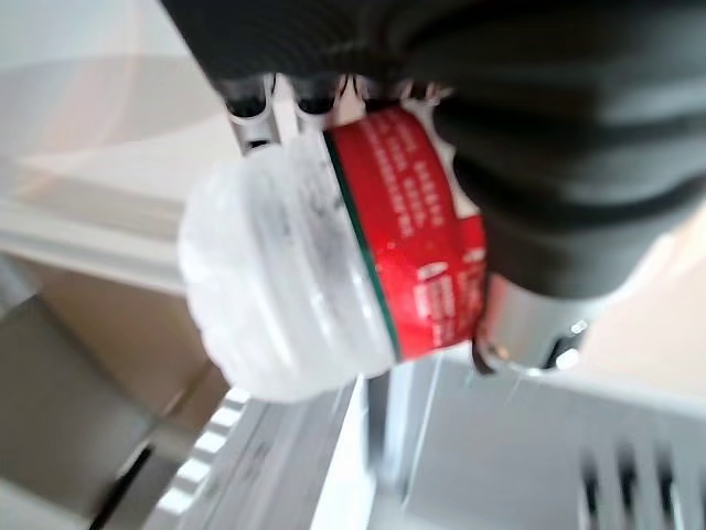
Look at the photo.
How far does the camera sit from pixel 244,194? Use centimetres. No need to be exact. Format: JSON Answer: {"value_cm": 8}
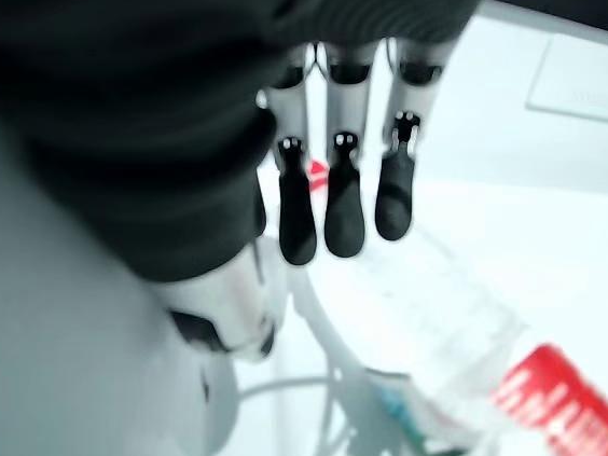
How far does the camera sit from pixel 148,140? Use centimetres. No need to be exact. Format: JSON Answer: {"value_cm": 5}
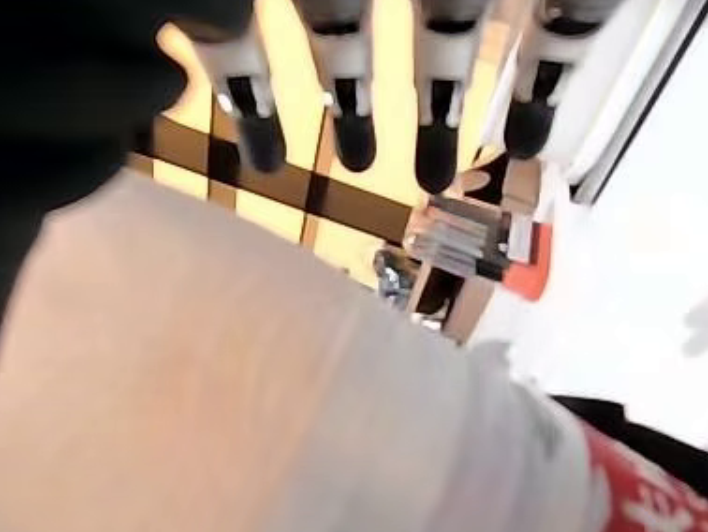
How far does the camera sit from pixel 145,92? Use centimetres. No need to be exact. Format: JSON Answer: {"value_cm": 7}
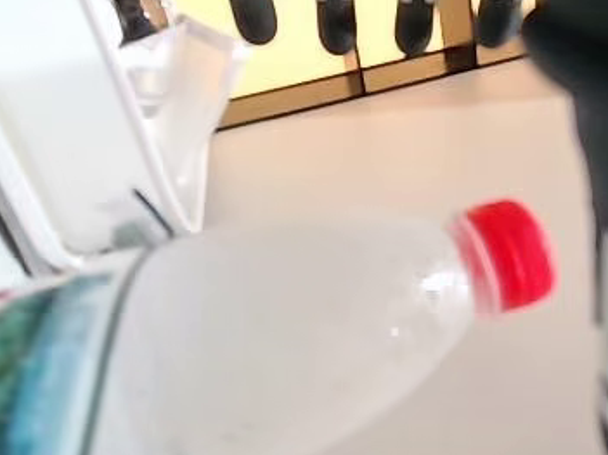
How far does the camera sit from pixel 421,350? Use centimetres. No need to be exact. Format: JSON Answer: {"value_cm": 11}
